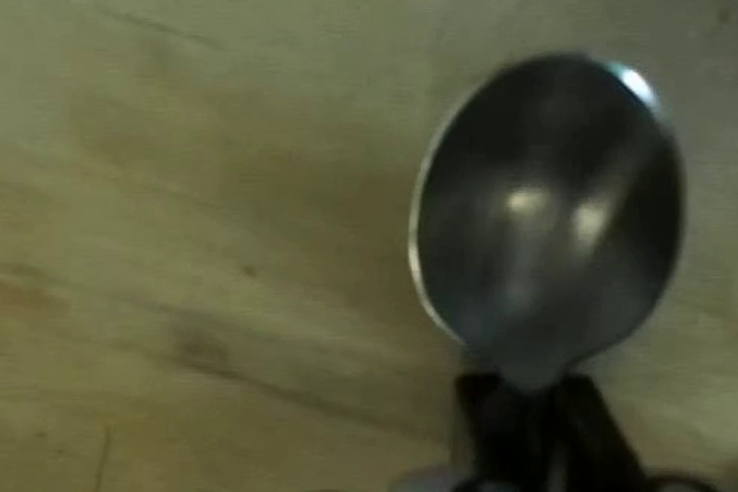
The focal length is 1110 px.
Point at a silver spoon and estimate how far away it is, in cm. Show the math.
Pixel: (550, 216)
Edges: (418, 291), (672, 139)
Span in pixels = √((672 − 418)² + (291 − 139)²) = 296 px
Physical span ≈ 3.9 cm
Depth = focal length × physical span ÷ span in pixels = 1110 × 3.9 ÷ 296 = 14.6 cm
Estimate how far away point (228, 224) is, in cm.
15.9
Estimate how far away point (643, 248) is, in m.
0.150
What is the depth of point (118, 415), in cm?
18.1
